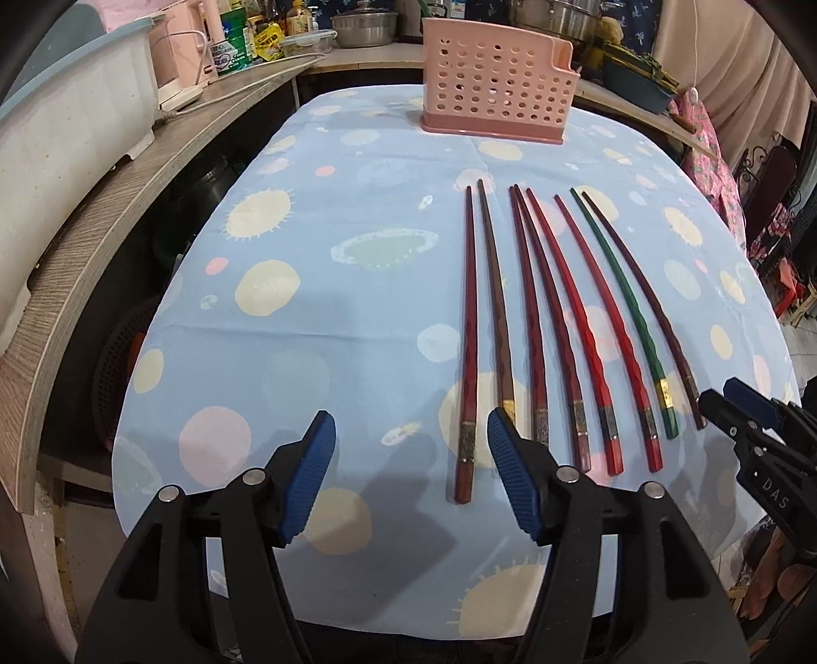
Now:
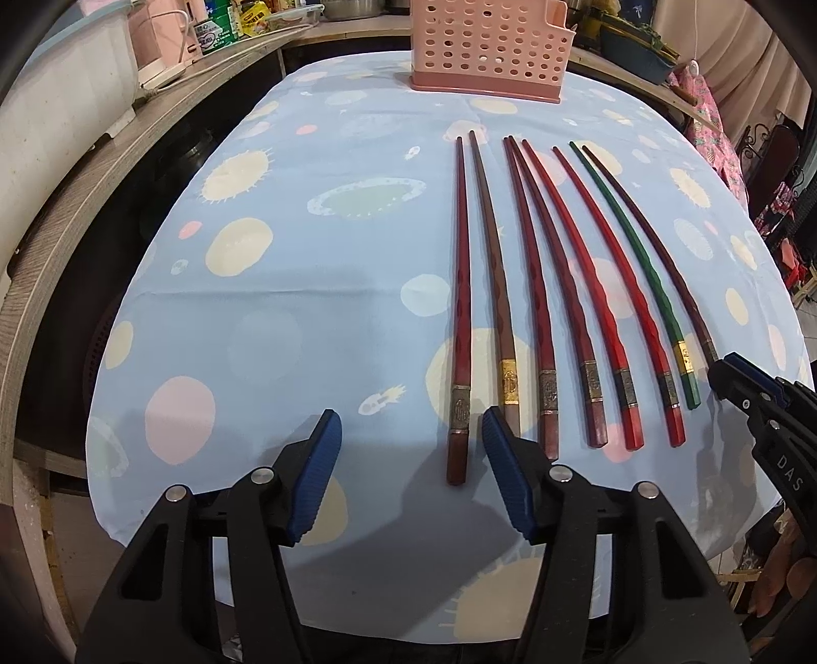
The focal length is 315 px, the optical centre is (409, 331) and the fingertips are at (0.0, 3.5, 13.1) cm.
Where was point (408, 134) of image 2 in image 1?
[421, 182]
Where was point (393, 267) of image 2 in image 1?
[410, 317]
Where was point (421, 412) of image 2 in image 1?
[435, 444]
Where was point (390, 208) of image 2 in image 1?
[407, 260]
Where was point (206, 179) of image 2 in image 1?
[229, 214]
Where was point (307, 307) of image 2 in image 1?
[333, 351]
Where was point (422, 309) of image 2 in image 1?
[435, 355]
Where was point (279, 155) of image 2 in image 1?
[300, 196]
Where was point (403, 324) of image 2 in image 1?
[419, 369]
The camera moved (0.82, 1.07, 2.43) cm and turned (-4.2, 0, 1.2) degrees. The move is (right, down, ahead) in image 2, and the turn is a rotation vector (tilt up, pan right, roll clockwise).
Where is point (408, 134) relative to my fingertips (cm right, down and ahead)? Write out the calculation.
Match in image 1: (421, 182)
Lens distortion: too large to triangulate
Estimated depth: about 22.0 cm
Right of the camera: about -0.1 cm
Down from the camera: about -16.0 cm
Offset = (right, down, depth) - fingertips = (-0.1, -16.0, 22.0) - (0.0, 3.5, 13.1) = (-0.1, -19.5, 8.9) cm
Between the fingers? no
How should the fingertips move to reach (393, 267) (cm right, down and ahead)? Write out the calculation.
Match in image 1: (410, 317)
Lens distortion: small
Without the rotation = (410, 317) rotated by (4.2, 0, -1.2) degrees = (409, 294)
Parallax in y = 294 - 267 = 27 px
Pixels from centre = 294 - 331 = -37 px
Depth = (focal length * move down - pixels from centre * move ahead) / parallax = (315 * 1.07 - (-37) * 2.43) / 27 = (337.05 - (-89.91)) / 27 = 426.96 / 27 = 15.8 cm
Right of the camera = (x - centre x) * depth / focal length = (393 - 409) * 15.8 / 315 = -0.8 cm
Down from the camera = (y - centre y) * depth / focal length = (267 - 331) * 15.8 / 315 = -3.2 cm
Offset = (right, down, depth) - fingertips = (-0.8, -3.2, 15.8) - (0.0, 3.5, 13.1) = (-0.8, -6.7, 2.7) cm
Between the fingers? no
